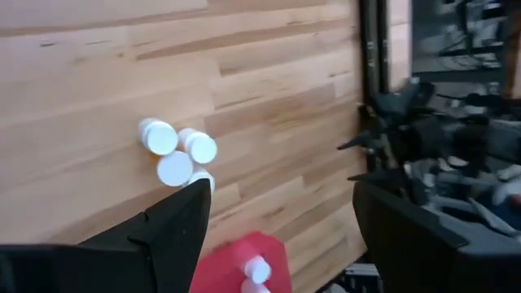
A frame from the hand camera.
**the white-capped bottle @ (174, 165), width**
0.044m

**Width across the white bottle @ (199, 145), please.**
0.034m

**Tell me the distance from the viewpoint to the white bottle @ (199, 145).**
0.340m

**The white-capped bottle @ (174, 165) is how far from the camera?**
0.332m

